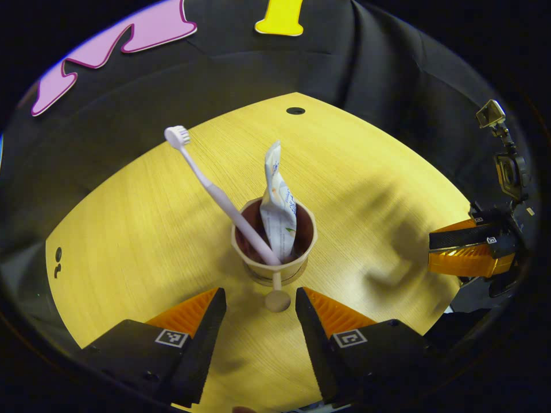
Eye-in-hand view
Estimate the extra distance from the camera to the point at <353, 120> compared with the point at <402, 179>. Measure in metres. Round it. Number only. 0.12
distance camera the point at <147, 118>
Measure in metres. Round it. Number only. 0.30
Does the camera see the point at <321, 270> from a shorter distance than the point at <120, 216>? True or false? True
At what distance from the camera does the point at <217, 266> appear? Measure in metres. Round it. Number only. 0.26
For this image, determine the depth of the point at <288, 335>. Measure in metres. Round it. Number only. 0.20
